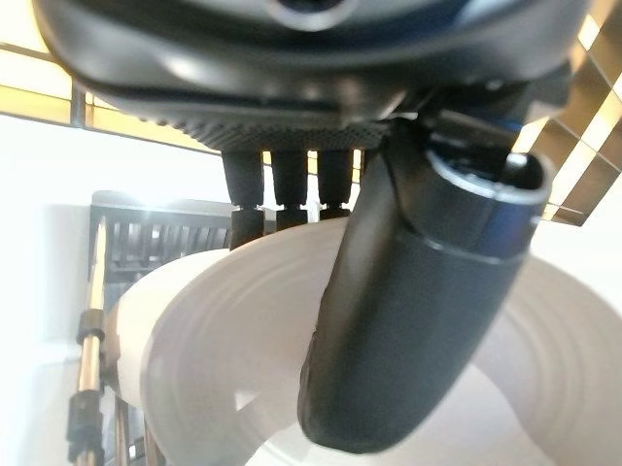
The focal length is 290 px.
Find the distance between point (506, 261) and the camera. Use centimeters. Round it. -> Estimated at 6 centimeters.
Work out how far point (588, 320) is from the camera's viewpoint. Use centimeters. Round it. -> It's roughly 11 centimeters from the lens.
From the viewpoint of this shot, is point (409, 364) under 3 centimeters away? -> no
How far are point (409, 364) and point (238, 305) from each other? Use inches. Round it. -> Close to 3 inches.
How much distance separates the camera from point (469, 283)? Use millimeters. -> Roughly 56 millimeters.
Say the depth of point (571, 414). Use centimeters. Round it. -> It's roughly 12 centimeters from the lens.
